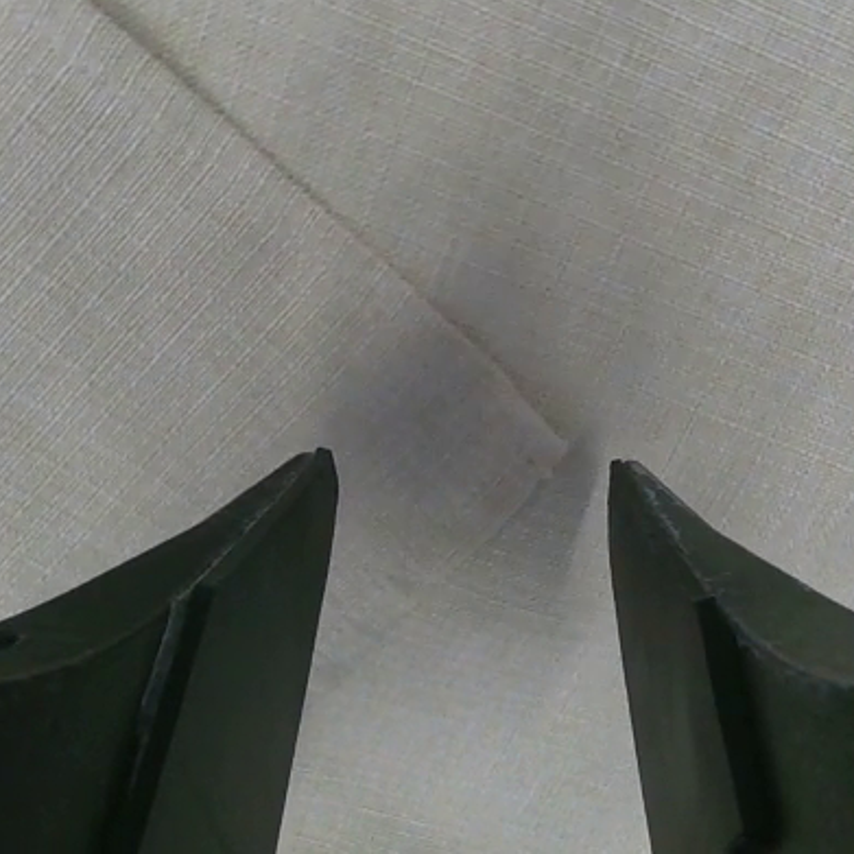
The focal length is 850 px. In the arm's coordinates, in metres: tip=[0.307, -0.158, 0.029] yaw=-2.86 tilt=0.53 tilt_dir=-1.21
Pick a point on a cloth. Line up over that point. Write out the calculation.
Cloth: pixel (776, 132)
Spot straight below the gripper: (476, 440)
Gap right in the picture ≈ 0.051 m
Gap up in the picture ≈ 0.058 m
Picture right, in the arm's axes = (cos(yaw), sin(yaw)) = (cos(-2.86), sin(-2.86)) = (-0.961, -0.278)
Picture up, in the arm's axes = (-sin(yaw), cos(yaw)) = (0.278, -0.961)
Move = gap right · picture right + gap up · picture up = 0.051 · (-0.961, -0.278) + 0.058 · (0.278, -0.961) = (-0.033, -0.070) m
New position = tip + move = (0.307, -0.158) + (-0.033, -0.070) = (0.274, -0.228) m
Distance to move = √((-0.033)² + (-0.070)²) = 0.077 m
Already lined up (within 0.02 m)? 0.077 ≥ 0.02, so no
